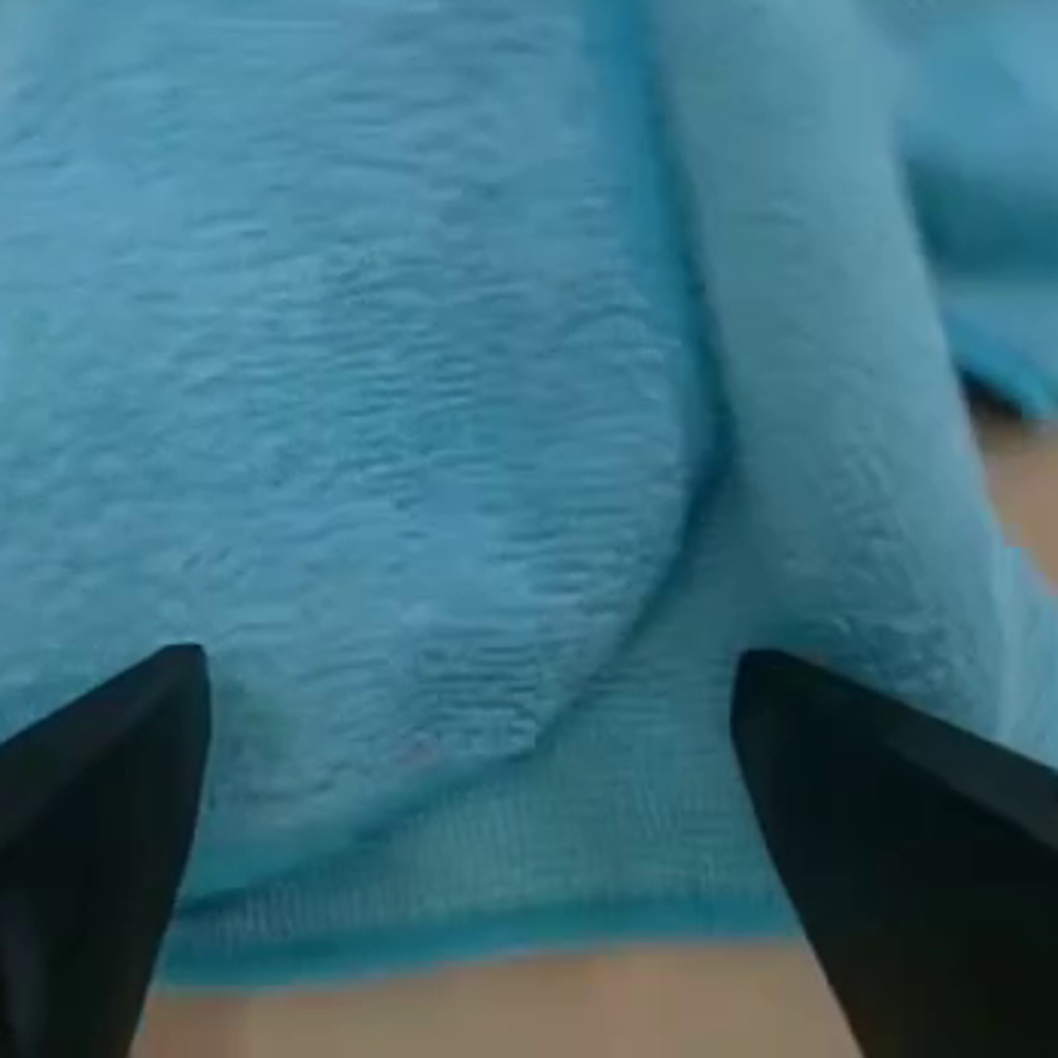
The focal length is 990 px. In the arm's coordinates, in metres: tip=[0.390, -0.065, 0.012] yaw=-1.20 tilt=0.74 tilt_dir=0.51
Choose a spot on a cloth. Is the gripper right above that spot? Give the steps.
Cloth: pixel (421, 512)
Where the gripper would land: (489, 704)
Gap right in the image ≈ -0.007 m
Gap up in the image ≈ 0.023 m
Image right, in the arm's axes = (cos(yaw), sin(yaw)) = (cos(-1.20), sin(-1.20)) = (0.362, -0.932)
Image up, in the arm's axes = (-sin(yaw), cos(yaw)) = (0.932, 0.362)
Move = gap right · image right + gap up · image up = -0.007 · (0.362, -0.932) + 0.023 · (0.932, 0.362) = (0.019, 0.015) m
New position = tip + move = (0.390, -0.065) + (0.019, 0.015) = (0.409, -0.050) m
Length of the move = √(0.019² + 0.015²) = 0.024 m
Lined up (within 0.02 m)? 0.024 ≥ 0.02, so no
